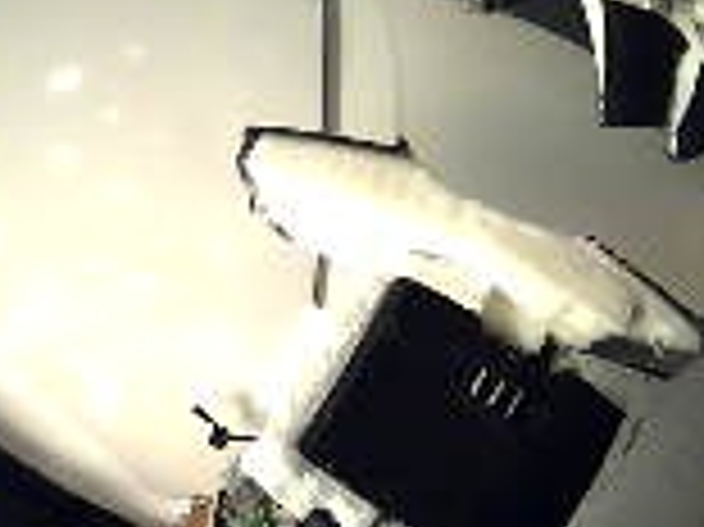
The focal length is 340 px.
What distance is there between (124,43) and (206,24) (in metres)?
0.140

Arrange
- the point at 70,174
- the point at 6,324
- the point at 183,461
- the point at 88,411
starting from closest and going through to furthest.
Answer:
the point at 70,174 < the point at 6,324 < the point at 88,411 < the point at 183,461

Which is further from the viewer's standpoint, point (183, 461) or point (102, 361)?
point (183, 461)

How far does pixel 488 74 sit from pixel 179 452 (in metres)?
1.874

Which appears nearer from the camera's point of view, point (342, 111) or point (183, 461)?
point (342, 111)

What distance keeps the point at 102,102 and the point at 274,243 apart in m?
0.443

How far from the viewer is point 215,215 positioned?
2.225 ft

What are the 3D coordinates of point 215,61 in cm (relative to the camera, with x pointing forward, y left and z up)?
(49.7, 18.7, 33.4)

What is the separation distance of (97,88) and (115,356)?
873 mm

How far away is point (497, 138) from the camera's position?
0.345 metres

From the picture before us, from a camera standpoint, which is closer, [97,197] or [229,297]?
[97,197]

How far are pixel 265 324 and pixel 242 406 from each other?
491 millimetres

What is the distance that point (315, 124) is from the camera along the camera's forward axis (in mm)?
588

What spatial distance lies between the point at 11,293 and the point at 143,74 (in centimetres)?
84.5

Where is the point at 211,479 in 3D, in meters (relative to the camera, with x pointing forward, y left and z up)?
(1.713, 0.788, -1.320)

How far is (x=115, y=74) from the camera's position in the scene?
18.60 inches

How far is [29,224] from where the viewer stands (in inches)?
24.07

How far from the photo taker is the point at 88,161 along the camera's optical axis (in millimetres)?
556

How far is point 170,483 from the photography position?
1.799 metres

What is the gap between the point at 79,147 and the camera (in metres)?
0.535

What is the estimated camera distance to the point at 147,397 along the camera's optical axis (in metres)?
1.103

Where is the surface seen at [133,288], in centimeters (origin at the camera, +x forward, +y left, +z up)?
(77.8, 55.8, -4.7)

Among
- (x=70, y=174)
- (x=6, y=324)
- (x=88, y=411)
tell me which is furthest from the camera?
(x=88, y=411)
